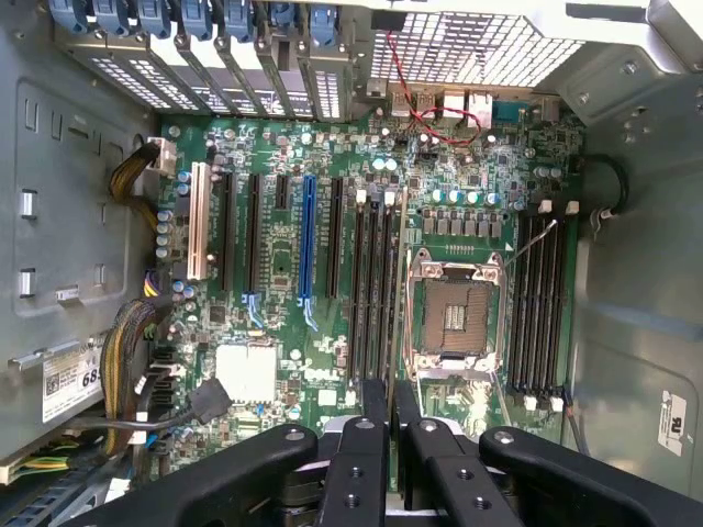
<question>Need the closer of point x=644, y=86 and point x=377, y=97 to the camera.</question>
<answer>point x=644, y=86</answer>
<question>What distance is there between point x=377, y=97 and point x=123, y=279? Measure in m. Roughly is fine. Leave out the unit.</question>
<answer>0.22</answer>
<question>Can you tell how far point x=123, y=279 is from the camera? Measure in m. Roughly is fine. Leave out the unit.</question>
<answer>0.30</answer>
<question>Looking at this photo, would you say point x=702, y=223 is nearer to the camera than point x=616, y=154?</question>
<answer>Yes</answer>
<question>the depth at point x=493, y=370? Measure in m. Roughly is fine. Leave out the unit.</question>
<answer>0.33</answer>
